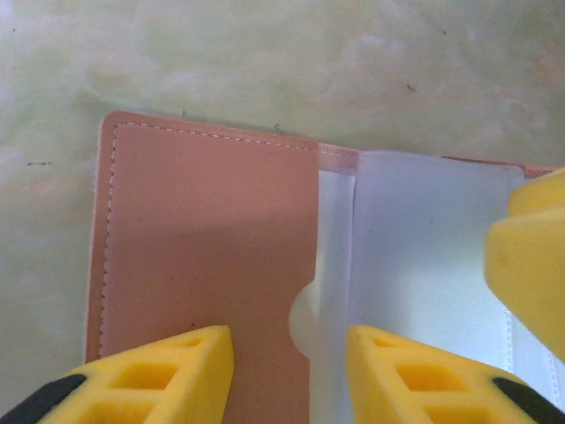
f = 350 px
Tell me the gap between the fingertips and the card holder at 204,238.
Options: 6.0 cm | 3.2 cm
3.2 cm
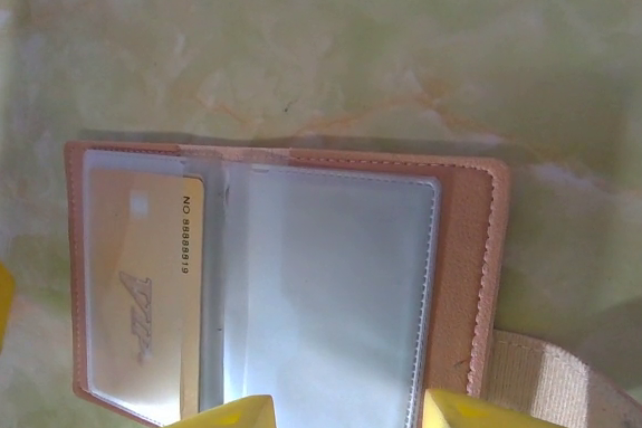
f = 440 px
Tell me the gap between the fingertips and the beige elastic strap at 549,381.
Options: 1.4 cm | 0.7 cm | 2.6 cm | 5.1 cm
5.1 cm
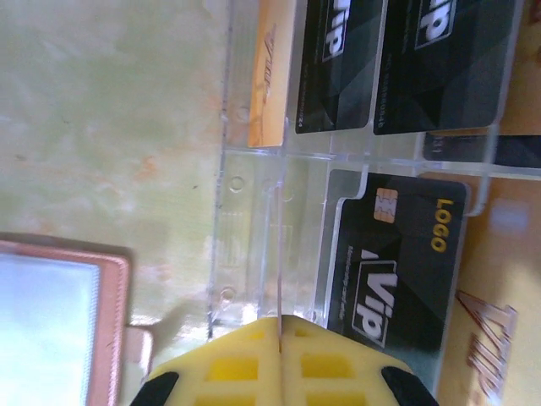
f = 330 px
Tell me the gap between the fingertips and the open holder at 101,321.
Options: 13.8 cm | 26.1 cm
13.8 cm
